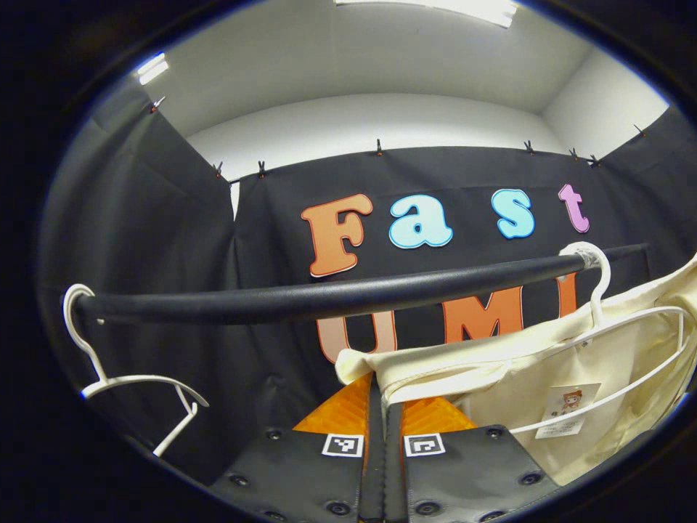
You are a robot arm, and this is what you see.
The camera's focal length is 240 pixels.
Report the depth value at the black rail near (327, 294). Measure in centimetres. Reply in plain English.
The black rail near (327, 294) has a depth from the camera of 10.8 cm.
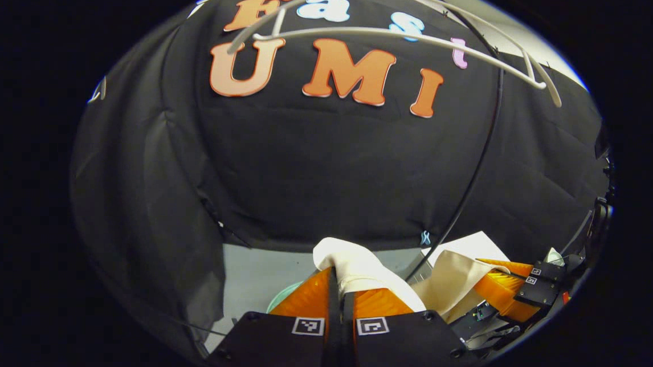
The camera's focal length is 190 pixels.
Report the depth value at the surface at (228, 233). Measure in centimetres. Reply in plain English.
The surface at (228, 233) has a depth from the camera of 107.2 cm.
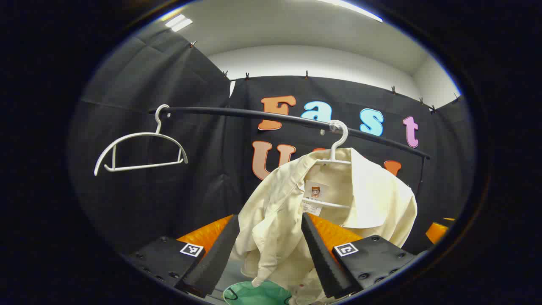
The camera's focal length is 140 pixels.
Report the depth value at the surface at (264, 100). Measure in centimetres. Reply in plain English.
The surface at (264, 100) has a depth from the camera of 100.0 cm.
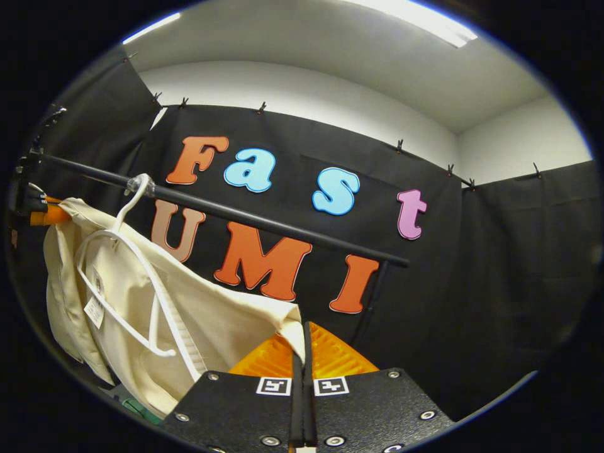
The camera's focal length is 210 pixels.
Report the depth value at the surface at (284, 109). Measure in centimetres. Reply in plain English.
The surface at (284, 109) has a depth from the camera of 105.1 cm.
